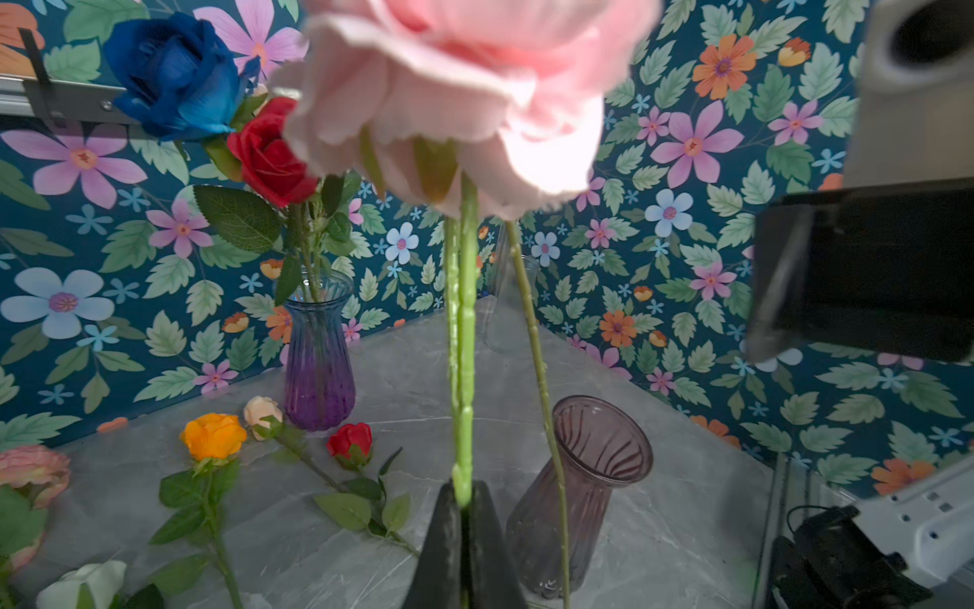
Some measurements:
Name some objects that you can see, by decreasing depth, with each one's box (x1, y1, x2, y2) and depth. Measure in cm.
purple glass vase: [284, 271, 356, 431]; 50.7 cm
white artificial rose: [244, 396, 283, 441]; 50.0 cm
red artificial rose: [326, 423, 372, 469]; 47.6 cm
yellow artificial rose: [180, 413, 247, 461]; 45.2 cm
red artificial rose: [227, 97, 318, 208]; 21.0 cm
blue artificial rose: [103, 13, 260, 141]; 19.9 cm
purple glass vase: [506, 395, 653, 598]; 6.2 cm

